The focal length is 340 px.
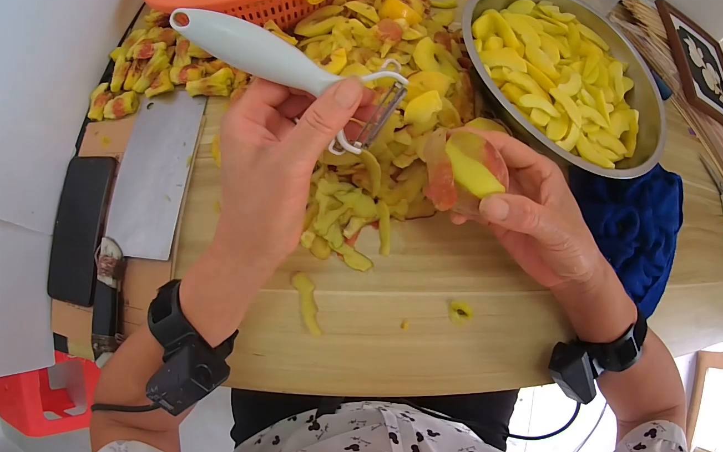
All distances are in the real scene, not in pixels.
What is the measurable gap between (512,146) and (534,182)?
0.103ft

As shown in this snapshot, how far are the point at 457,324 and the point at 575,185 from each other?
192 millimetres

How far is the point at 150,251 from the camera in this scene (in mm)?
274

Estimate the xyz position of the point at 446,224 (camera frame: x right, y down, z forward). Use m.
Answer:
(0.076, -0.002, 0.301)

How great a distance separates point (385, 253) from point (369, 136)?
11.2cm

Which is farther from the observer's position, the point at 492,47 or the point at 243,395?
the point at 243,395

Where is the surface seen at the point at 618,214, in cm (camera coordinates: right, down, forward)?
(24.4, -1.7, 25.8)

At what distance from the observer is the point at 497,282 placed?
0.930 feet

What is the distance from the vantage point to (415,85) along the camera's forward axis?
270mm

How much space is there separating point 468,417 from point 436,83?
0.44 m

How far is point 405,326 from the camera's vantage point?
27.8cm

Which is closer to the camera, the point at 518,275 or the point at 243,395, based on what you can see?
the point at 518,275

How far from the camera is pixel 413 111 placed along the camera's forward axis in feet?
0.86

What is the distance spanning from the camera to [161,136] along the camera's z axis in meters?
0.31

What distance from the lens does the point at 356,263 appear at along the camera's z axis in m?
0.29

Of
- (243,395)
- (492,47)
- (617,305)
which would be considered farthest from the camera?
(243,395)

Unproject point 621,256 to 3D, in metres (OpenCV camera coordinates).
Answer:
(0.253, 0.024, 0.261)

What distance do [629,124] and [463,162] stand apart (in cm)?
25.3

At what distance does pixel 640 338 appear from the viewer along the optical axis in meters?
0.21

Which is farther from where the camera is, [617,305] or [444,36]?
[444,36]

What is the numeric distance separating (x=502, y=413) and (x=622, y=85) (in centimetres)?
50.0

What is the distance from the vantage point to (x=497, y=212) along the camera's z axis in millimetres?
187

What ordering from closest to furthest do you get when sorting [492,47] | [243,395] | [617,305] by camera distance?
[617,305]
[492,47]
[243,395]
